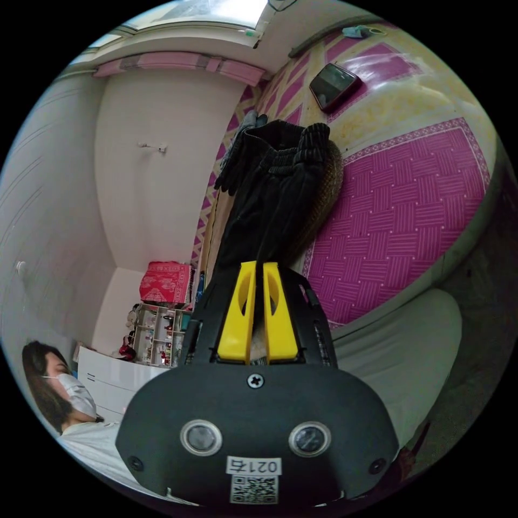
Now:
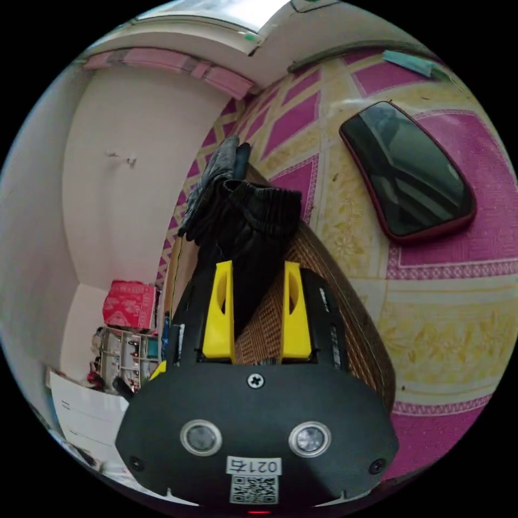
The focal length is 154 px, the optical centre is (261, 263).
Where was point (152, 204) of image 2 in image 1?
[185, 187]
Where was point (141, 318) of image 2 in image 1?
[177, 294]
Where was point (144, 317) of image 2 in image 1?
[180, 292]
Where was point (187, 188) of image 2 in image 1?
[217, 169]
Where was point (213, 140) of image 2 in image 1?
[236, 123]
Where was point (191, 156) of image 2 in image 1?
[218, 140]
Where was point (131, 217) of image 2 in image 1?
[166, 201]
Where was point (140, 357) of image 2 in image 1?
[174, 330]
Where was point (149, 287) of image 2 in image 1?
[185, 266]
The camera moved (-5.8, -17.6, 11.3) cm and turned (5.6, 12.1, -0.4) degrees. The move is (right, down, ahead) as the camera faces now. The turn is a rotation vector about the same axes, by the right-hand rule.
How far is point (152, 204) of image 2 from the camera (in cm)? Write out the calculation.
Same point in image 1: (185, 187)
Lens distortion: too large to triangulate
Depth ≈ 196.0 cm
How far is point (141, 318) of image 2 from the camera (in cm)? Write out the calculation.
Same point in image 1: (177, 294)
Lens distortion: too large to triangulate
Depth ≈ 255.9 cm
